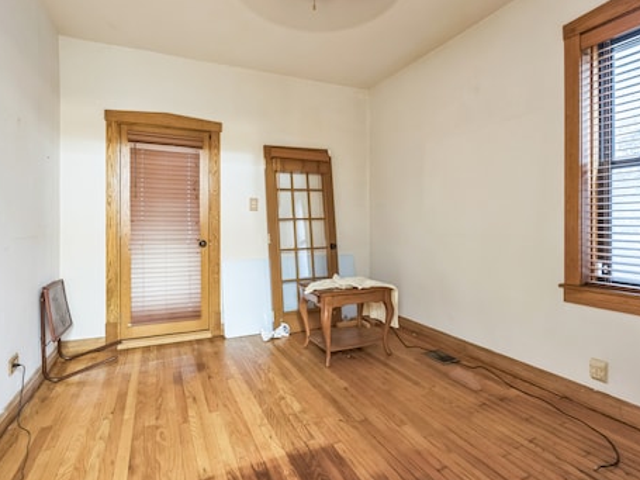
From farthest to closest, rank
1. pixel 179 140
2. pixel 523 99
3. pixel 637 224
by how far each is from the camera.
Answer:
pixel 179 140 → pixel 523 99 → pixel 637 224

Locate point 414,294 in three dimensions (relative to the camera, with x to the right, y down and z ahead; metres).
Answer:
(0.97, 0.56, 3.66)

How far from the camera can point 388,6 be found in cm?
259

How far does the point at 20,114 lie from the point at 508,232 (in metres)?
3.39

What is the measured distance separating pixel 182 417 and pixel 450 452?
1515 mm

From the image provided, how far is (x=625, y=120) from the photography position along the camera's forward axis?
78.8 inches

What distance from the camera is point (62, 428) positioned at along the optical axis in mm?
2077

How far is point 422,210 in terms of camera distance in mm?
3519

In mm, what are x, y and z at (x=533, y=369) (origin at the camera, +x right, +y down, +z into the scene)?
(1493, 899, 2473)

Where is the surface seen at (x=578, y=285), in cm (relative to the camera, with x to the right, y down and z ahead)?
(161, 28, 218)

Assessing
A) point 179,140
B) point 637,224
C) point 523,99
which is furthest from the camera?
point 179,140

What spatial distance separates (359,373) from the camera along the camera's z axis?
9.04 ft

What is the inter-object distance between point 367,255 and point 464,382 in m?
2.09

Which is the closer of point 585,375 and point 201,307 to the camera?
point 585,375

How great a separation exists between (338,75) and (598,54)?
2455 millimetres

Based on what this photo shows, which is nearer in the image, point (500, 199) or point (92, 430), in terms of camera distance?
point (92, 430)

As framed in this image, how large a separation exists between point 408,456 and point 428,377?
0.95 metres

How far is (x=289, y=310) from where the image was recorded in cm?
388

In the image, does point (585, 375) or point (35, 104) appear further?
point (35, 104)

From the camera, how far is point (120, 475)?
1.68 metres

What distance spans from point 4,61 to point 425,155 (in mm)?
3157

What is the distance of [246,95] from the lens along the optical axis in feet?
12.4

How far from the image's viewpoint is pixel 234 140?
373cm
